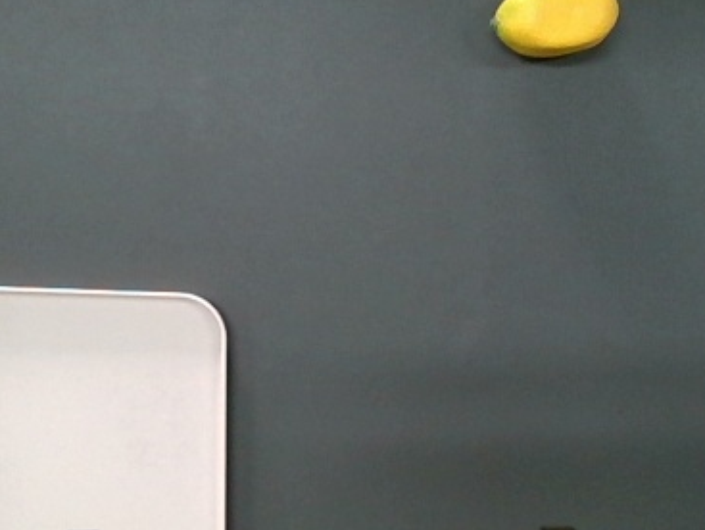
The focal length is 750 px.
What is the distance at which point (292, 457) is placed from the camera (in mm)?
574

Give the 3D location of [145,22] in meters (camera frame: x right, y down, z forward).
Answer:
(-0.148, -0.174, 0.542)

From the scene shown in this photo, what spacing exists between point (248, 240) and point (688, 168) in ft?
1.084

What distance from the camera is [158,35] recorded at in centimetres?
54.3

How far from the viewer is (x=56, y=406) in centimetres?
57.4

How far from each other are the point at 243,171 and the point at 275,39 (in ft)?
0.320

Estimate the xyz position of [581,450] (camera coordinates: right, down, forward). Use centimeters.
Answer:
(17.8, 14.4, 57.0)

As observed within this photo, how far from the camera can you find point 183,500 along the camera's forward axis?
1.901 feet

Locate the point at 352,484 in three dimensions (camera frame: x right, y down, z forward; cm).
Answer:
(0.0, 17.2, 57.5)

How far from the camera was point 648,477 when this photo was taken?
0.573 meters

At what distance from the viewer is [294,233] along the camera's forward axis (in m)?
0.556

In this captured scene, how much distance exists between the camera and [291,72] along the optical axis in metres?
0.544

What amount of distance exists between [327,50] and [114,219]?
0.654 feet

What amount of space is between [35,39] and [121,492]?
346 millimetres

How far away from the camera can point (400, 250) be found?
0.556 meters

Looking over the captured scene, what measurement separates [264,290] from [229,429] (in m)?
0.112

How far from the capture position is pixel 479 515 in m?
0.576

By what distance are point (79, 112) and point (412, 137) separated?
0.242 m
